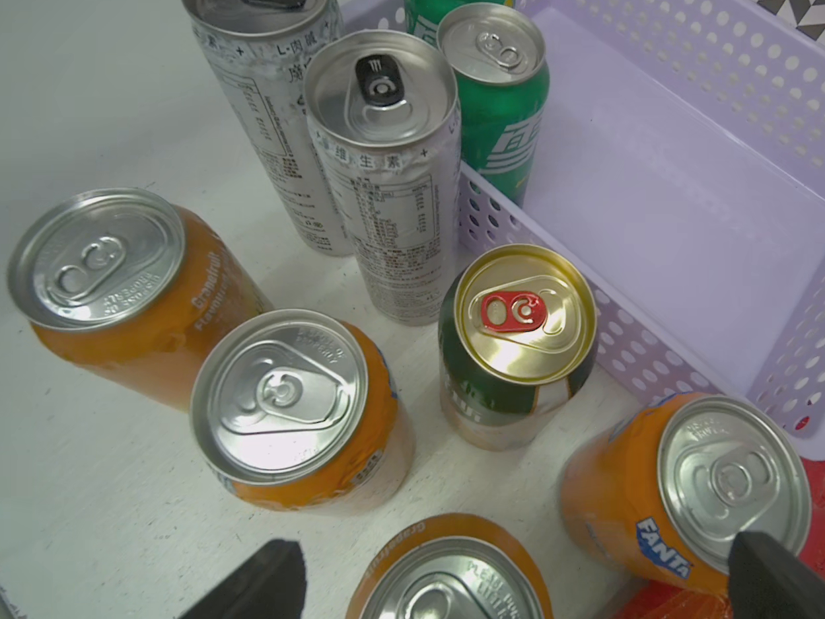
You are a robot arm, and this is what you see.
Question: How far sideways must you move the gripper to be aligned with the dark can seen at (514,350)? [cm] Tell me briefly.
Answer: Estimate: 0.7 centimeters right.

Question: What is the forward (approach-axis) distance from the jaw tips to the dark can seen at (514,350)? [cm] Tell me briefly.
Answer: 7.3 centimeters from the fingertips.

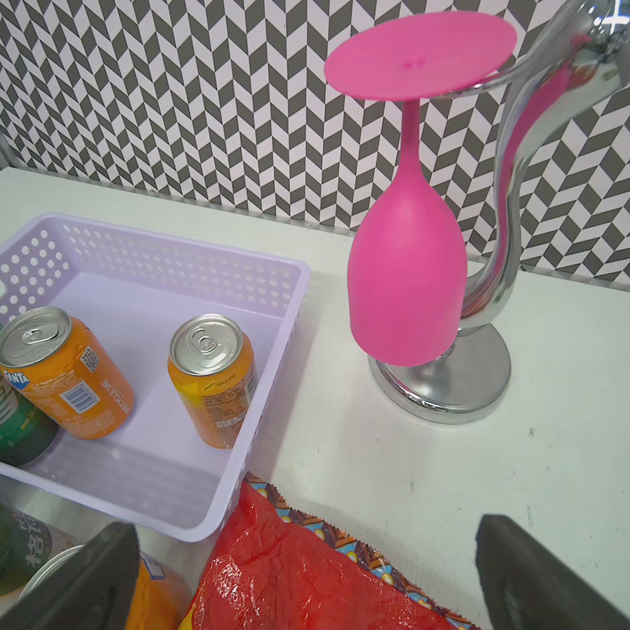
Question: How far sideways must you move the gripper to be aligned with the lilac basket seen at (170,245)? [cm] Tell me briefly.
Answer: Estimate: 12.5 centimeters left.

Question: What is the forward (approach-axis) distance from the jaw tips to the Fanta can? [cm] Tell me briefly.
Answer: 16.0 centimeters from the fingertips.

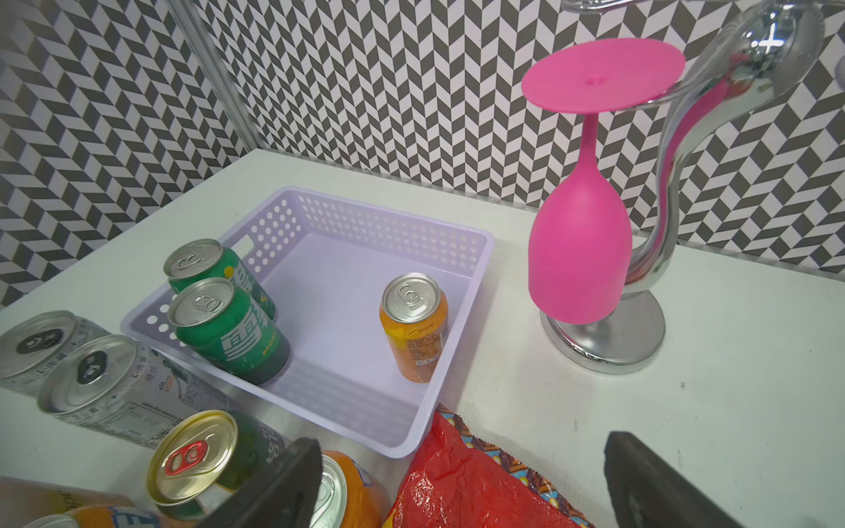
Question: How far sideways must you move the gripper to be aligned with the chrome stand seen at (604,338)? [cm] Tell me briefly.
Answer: Estimate: 18.3 centimeters right.

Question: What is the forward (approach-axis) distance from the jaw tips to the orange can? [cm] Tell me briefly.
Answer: 15.6 centimeters from the fingertips.

